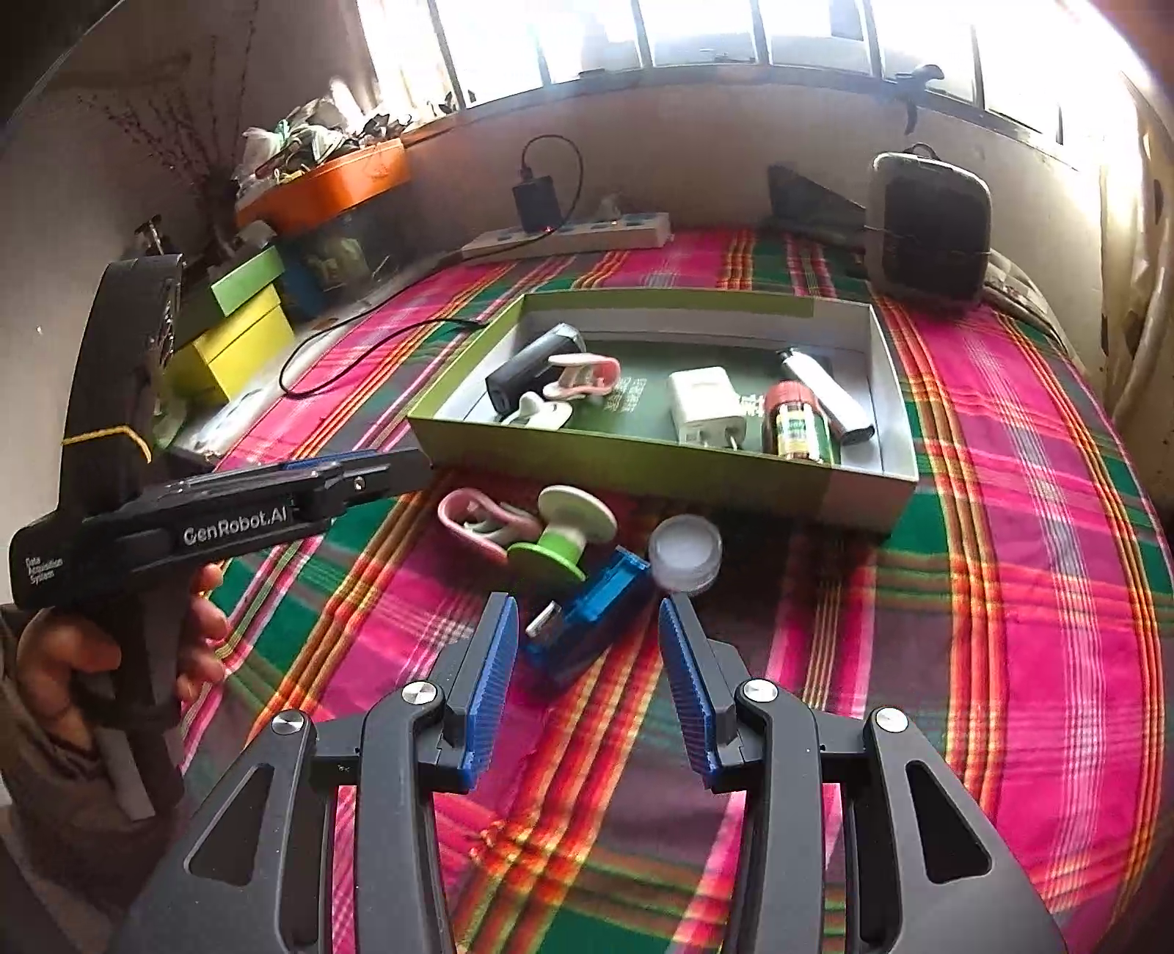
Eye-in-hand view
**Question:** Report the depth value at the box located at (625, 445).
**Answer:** That's 18.1 cm.

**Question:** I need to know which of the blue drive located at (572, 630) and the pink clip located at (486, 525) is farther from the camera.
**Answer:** The pink clip lies farther out.

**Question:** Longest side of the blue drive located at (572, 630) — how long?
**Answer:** Looks like 5.3 cm.

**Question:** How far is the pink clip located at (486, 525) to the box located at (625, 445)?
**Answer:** Approximately 6.9 cm.

